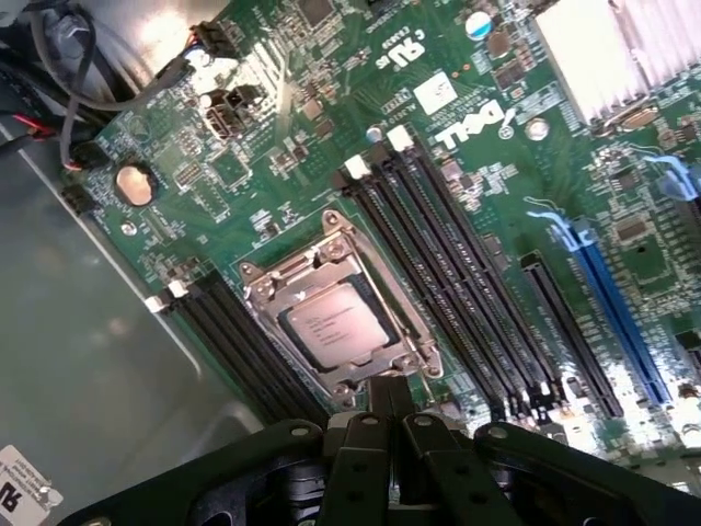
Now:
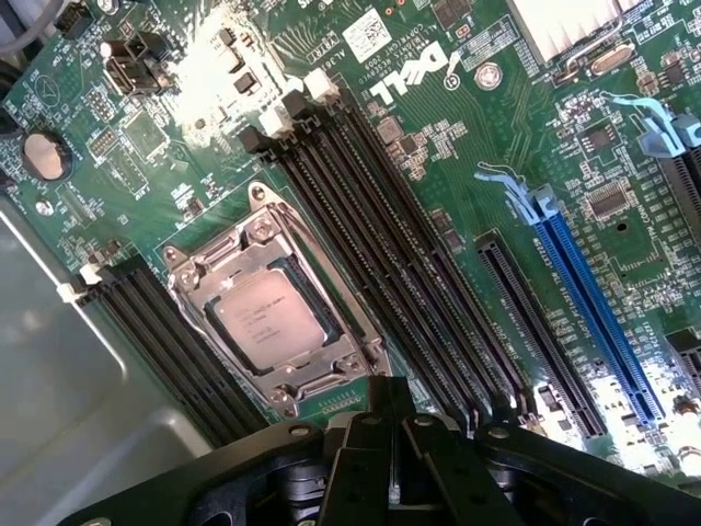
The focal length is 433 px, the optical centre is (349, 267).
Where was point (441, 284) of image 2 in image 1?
[489, 295]
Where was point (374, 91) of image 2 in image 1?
[438, 138]
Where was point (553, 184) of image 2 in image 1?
[587, 216]
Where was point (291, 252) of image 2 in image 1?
[360, 270]
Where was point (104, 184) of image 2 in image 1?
[187, 209]
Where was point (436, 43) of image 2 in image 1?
[494, 101]
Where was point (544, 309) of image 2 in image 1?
[575, 315]
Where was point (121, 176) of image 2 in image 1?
[203, 203]
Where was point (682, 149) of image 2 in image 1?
[695, 195]
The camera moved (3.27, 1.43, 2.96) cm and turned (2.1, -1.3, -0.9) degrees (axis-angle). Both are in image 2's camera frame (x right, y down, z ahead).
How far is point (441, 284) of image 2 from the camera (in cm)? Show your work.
Match in image 1: (489, 295)
Lens distortion: small
Corrected for the turn = (489, 295) rotated by (-2.1, 1.3, 0.9) degrees = (500, 314)
Parallax in x = 500 - 441 = 59 px
Pixels from centre = 500 - 349 = 151 px
Depth = (focal length * move right - pixels from centre * move ahead) / parallax = (433 * 3.27 - 151 * 2.96) / 59 = (1415.91 - 446.96) / 59 = 968.95 / 59 = 16.4 cm
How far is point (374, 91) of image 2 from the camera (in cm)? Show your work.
Match in image 1: (438, 138)
Lens distortion: small
Corrected for the turn = (438, 138) rotated by (-2.1, 1.3, 0.9) degrees = (449, 156)
Parallax in x = 449 - 374 = 75 px
Pixels from centre = 449 - 349 = 100 px
Depth = (focal length * move right - pixels from centre * move ahead) / parallax = (433 * 3.27 - 100 * 2.96) / 75 = (1415.91 - 296) / 75 = 1119.91 / 75 = 14.9 cm
